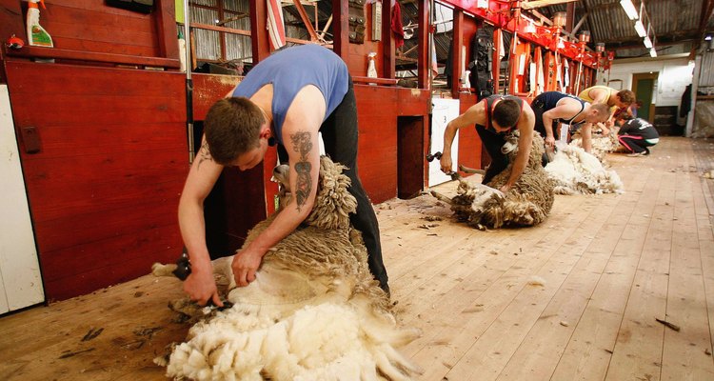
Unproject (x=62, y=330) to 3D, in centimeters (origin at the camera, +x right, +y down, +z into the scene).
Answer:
(-144, 68, 195)

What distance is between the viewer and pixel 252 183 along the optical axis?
3191 mm

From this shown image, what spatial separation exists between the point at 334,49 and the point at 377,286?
2878 millimetres

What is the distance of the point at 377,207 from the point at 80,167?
2.84m

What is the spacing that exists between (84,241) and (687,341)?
10.2 feet

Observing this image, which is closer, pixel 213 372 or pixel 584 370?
pixel 213 372

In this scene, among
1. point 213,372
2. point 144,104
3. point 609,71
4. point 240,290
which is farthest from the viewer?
point 609,71

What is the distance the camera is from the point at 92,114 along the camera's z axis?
87.7 inches

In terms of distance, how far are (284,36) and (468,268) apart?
2.33 meters

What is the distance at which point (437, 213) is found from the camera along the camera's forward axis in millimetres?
4168

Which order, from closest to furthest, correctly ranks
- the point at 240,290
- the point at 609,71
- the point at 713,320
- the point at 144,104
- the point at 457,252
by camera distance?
the point at 240,290, the point at 713,320, the point at 144,104, the point at 457,252, the point at 609,71

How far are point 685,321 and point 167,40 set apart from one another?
3.36 m

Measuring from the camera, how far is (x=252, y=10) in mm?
3217

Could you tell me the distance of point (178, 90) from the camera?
2.55 m

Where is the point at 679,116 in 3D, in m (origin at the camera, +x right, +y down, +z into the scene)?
(12.81, -2.93, 15.90)

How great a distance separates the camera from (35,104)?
204cm

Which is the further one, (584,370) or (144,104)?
(144,104)

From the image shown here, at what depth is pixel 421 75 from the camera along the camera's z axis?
17.1 ft

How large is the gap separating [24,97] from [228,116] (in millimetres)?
1383

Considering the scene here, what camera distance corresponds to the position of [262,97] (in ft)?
5.18

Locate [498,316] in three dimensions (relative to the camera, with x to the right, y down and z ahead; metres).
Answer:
(0.72, 0.64, 2.03)

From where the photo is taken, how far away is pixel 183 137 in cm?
263

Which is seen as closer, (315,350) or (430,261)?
(315,350)
